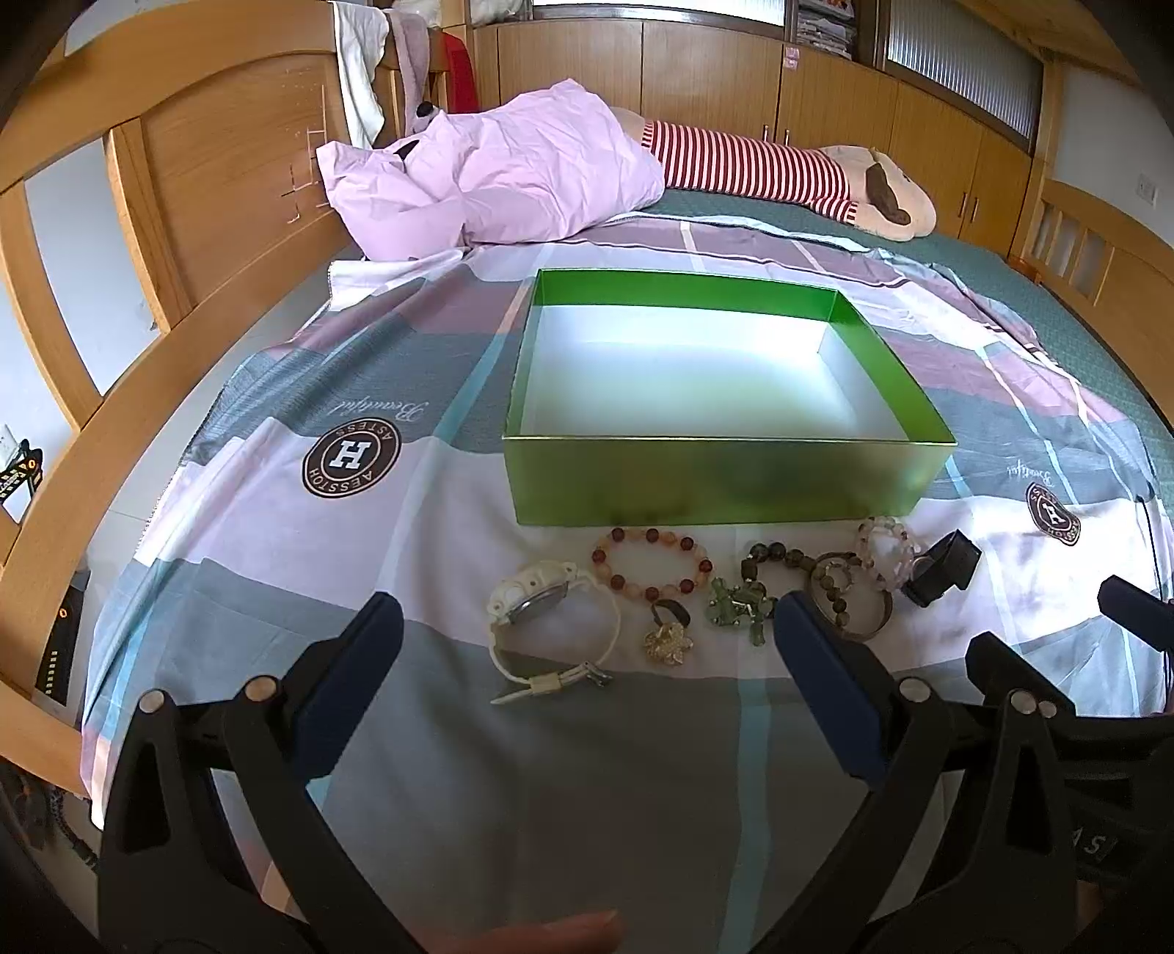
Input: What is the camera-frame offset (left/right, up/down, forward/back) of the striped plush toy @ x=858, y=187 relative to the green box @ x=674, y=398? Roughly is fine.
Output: Right 0.57 m, up 0.61 m, forward 0.43 m
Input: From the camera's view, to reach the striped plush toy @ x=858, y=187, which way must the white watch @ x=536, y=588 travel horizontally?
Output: Right
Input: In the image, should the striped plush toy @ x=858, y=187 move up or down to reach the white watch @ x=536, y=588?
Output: Down
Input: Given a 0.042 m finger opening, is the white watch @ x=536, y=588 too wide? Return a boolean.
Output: True
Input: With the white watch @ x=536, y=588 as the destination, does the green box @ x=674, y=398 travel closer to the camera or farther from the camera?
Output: Closer
